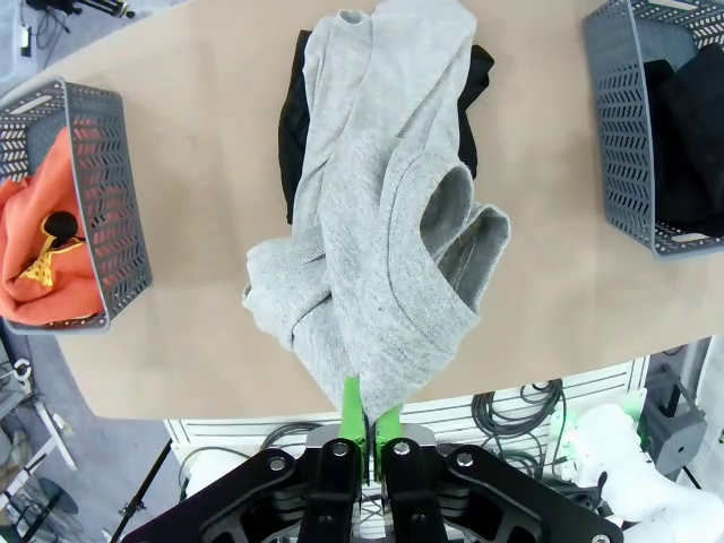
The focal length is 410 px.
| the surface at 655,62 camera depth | 343 mm |
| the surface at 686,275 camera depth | 485 mm |
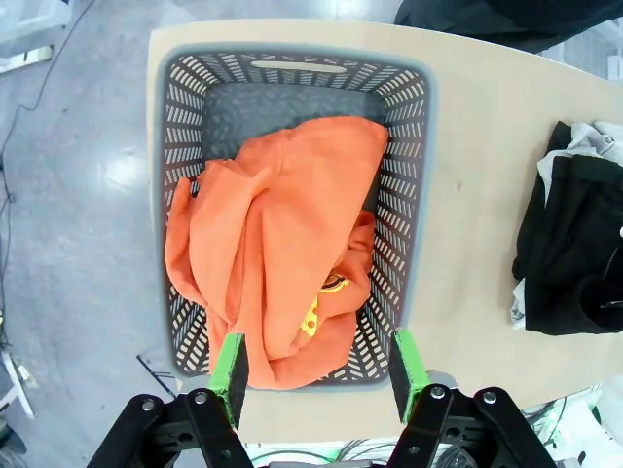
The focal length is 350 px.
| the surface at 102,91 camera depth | 1118 mm |
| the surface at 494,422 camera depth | 82 mm |
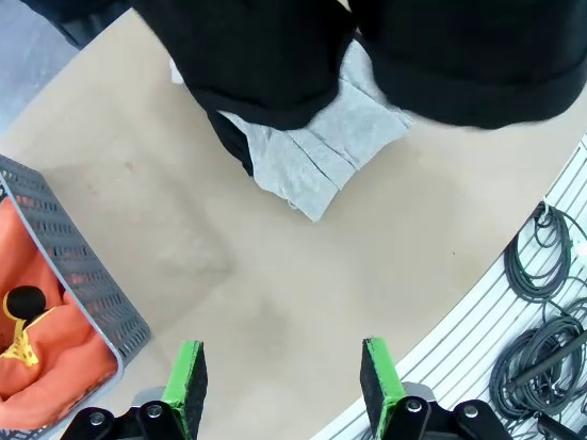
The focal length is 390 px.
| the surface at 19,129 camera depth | 435 mm |
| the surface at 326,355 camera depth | 446 mm |
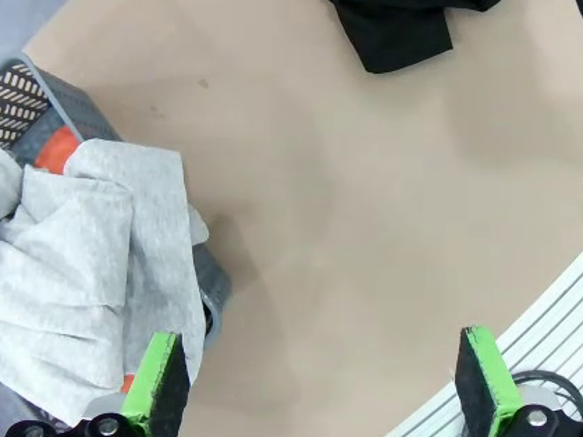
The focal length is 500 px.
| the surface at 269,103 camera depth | 492 mm |
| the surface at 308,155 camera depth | 495 mm |
